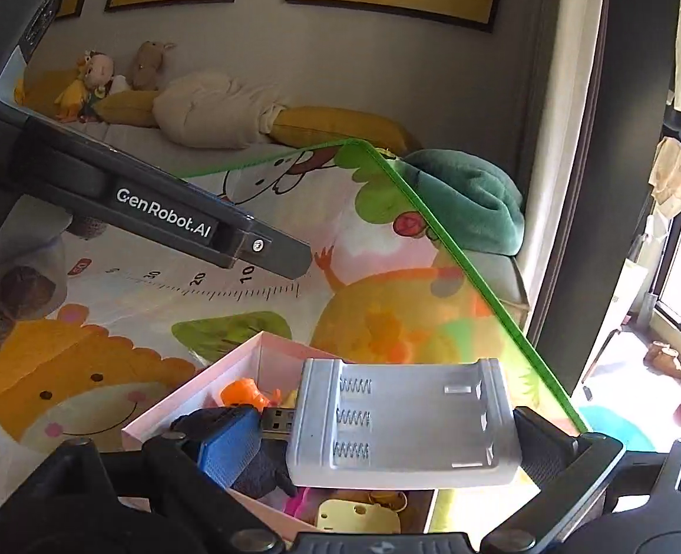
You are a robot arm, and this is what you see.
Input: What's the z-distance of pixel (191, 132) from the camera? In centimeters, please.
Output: 118.1 cm
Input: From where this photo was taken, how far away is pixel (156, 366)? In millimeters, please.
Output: 441 mm
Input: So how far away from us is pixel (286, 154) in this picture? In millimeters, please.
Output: 790 mm
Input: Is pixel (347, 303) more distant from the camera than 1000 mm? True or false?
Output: false
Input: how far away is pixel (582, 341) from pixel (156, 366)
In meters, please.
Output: 1.049 m
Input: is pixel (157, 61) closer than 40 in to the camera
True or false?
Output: false
